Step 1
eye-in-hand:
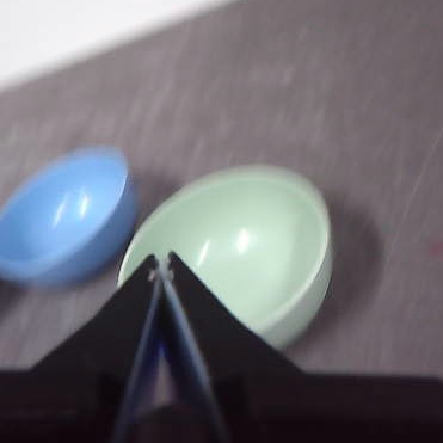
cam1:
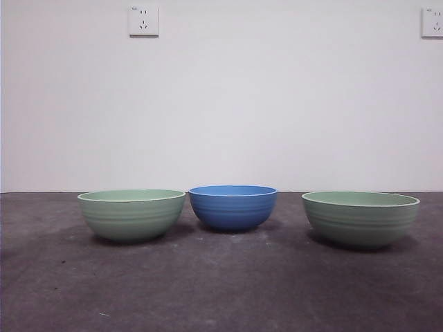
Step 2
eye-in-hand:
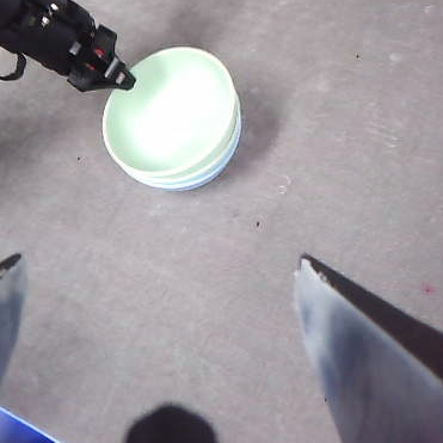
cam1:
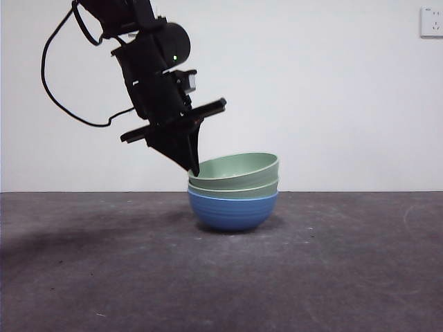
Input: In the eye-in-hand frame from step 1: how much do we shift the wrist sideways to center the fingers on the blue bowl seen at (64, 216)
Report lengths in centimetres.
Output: left: 9.1 centimetres
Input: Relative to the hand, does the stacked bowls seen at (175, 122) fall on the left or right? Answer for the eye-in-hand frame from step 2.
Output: right
